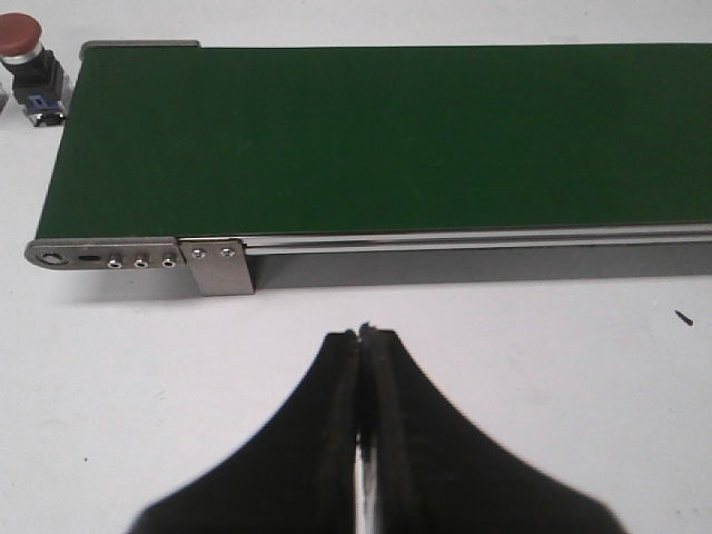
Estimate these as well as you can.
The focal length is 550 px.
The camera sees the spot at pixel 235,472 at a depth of 6.3 centimetres.
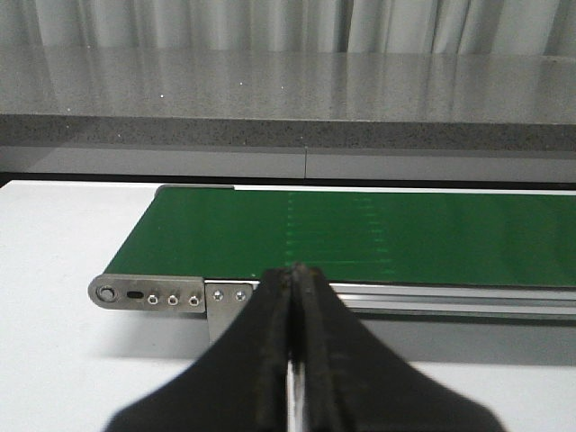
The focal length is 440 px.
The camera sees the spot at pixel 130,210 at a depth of 56.4 centimetres.
